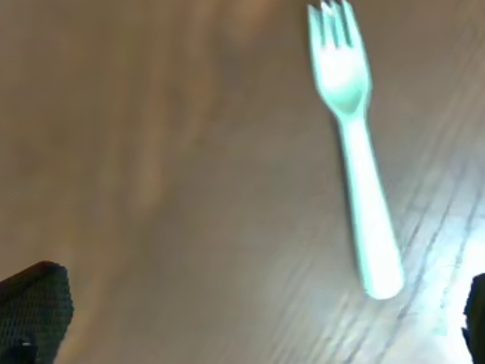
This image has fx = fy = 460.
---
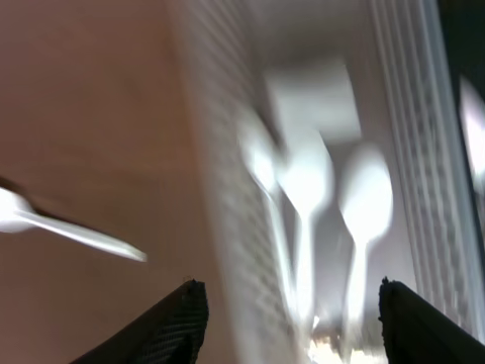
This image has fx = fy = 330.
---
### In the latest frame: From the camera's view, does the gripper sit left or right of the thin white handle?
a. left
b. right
b

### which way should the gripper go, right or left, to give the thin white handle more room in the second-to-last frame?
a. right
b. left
b

